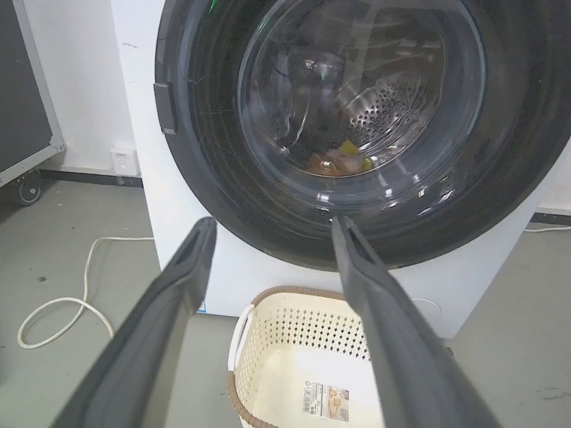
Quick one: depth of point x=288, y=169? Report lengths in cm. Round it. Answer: Approximately 45 cm.
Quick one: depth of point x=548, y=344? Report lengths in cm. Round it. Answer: Approximately 65 cm.
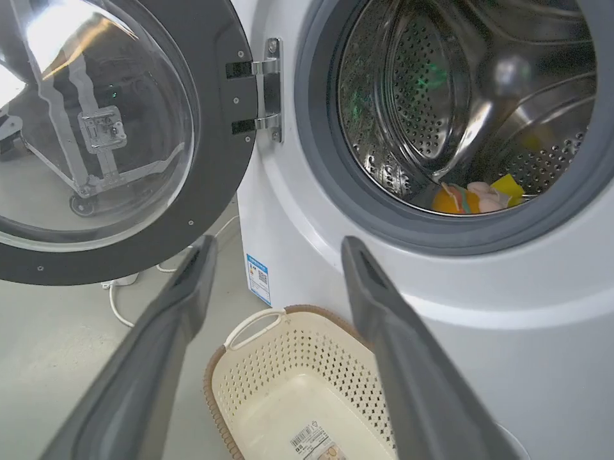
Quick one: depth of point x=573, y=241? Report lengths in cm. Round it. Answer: Approximately 29 cm.
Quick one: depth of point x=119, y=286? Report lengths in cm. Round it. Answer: Approximately 78 cm.
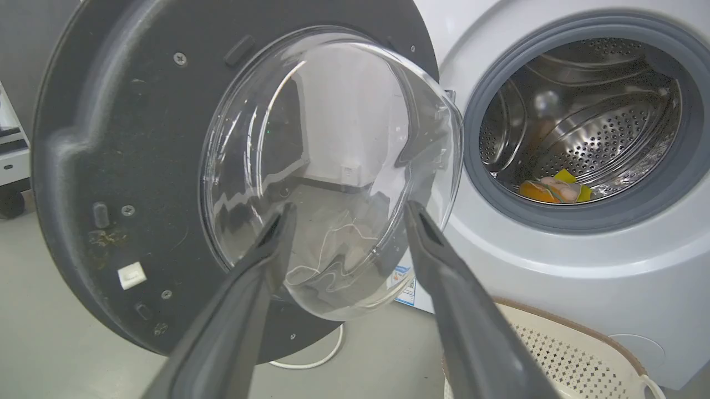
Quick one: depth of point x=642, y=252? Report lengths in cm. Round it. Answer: Approximately 42 cm.
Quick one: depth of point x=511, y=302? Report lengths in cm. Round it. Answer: Approximately 54 cm.
